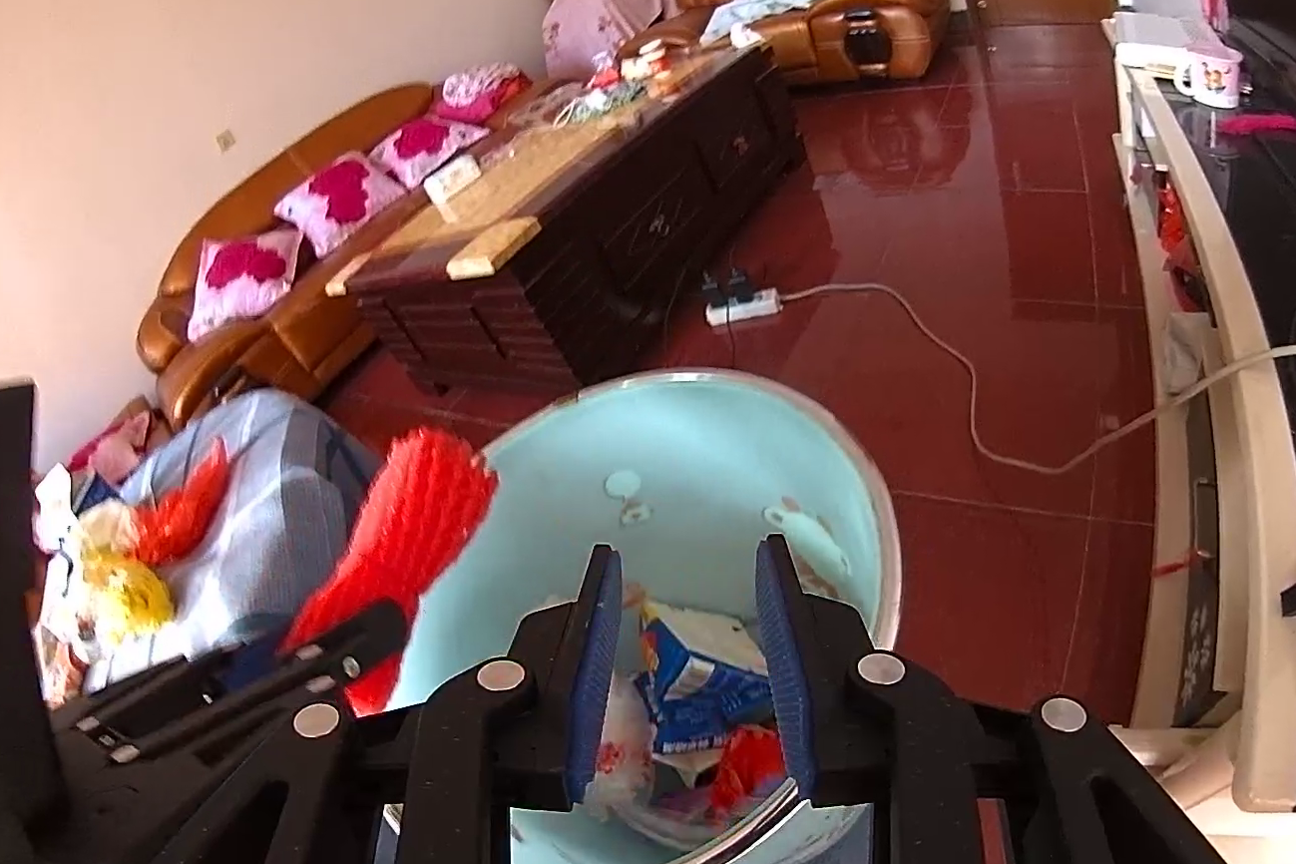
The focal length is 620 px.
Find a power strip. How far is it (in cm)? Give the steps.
Position in the image: (764, 305)
Edge pixels: (706, 318), (779, 300)
Apparent size = sqrt((779 - 706)**2 + (318 - 300)**2) = 75 px
True size ~ 16.8 cm
Distance from the camera = focal length * true size / apparent size = 620 * 16.8 / 75 = 138.9 cm
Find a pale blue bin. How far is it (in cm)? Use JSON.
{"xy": [730, 458], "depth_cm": 29.2}
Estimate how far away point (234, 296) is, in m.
1.82
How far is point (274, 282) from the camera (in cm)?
191.2
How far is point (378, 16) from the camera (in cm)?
264.5
